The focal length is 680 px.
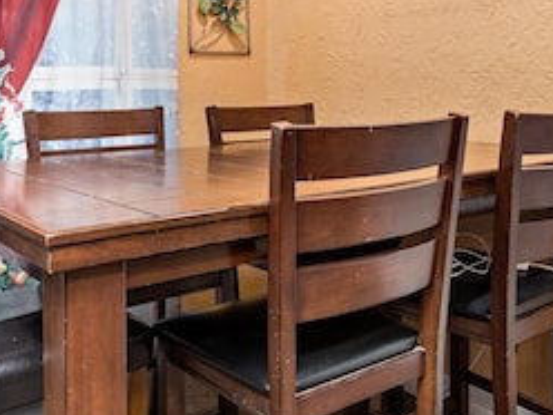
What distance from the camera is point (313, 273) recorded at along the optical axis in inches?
46.0

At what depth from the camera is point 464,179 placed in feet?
4.81

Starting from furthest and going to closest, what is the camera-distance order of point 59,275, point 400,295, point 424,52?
point 424,52, point 400,295, point 59,275

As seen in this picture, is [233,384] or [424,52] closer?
[233,384]

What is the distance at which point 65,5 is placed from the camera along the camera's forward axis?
2.49m

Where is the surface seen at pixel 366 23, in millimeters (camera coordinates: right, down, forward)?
(357, -726, 2603)

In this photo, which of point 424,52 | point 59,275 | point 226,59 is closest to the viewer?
point 59,275

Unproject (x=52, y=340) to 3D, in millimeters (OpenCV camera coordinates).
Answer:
(-345, 199, 1117)

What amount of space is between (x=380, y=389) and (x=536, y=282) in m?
0.60

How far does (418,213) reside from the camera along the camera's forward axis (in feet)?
4.06

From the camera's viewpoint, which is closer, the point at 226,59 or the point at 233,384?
the point at 233,384

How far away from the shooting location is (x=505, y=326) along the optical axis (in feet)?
4.87

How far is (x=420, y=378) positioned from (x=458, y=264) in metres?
0.56

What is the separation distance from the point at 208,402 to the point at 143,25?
1453 mm

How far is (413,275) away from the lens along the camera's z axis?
4.20ft

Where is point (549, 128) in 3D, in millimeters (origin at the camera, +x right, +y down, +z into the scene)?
(573, -167, 1396)

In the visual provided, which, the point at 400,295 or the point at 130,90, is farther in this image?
the point at 130,90

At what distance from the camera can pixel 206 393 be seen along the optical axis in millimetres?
2688

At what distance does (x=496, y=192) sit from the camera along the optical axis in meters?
1.47

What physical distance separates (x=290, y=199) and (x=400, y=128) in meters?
0.22

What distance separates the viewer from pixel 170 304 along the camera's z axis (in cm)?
244

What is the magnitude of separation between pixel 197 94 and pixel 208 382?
69.6 inches

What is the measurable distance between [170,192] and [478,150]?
1010 mm
